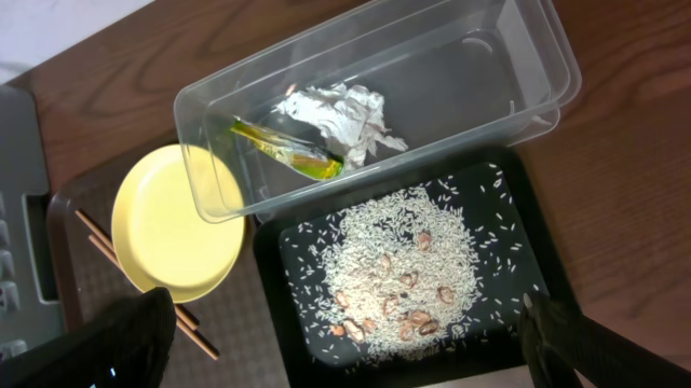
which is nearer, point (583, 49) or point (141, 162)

point (583, 49)

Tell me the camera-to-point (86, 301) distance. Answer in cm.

46

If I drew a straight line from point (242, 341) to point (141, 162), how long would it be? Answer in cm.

25

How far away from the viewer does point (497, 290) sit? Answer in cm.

33

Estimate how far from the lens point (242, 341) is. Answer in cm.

40

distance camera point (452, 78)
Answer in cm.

36

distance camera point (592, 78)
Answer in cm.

33

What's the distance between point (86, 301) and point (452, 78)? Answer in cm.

53

